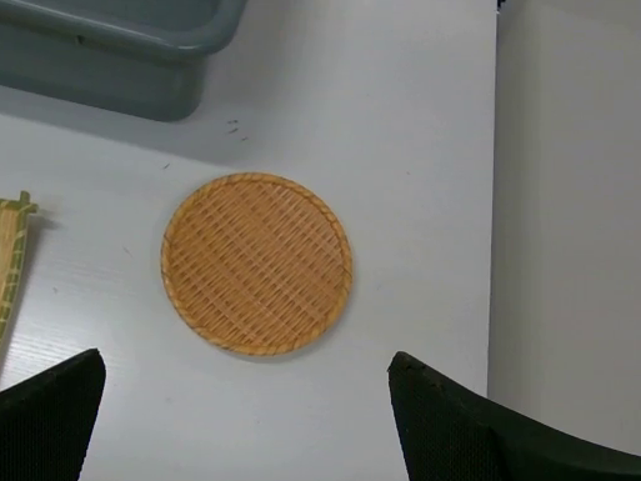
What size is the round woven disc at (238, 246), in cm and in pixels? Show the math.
Real size ≈ 17.3 cm
Edge pixels: (189, 197), (323, 331)
Apparent size = sqrt((323 - 189)^2 + (331 - 197)^2) = 190 px
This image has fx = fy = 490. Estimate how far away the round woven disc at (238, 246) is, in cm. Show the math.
Depth = focal length * real size / apparent size = 490 * 17.3 / 190 = 44.6 cm
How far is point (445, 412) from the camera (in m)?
0.102
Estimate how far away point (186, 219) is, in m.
0.453
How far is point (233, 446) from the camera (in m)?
0.424
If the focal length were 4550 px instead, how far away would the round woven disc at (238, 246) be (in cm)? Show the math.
Depth = focal length * real size / apparent size = 4550 * 17.3 / 190 = 414.3 cm
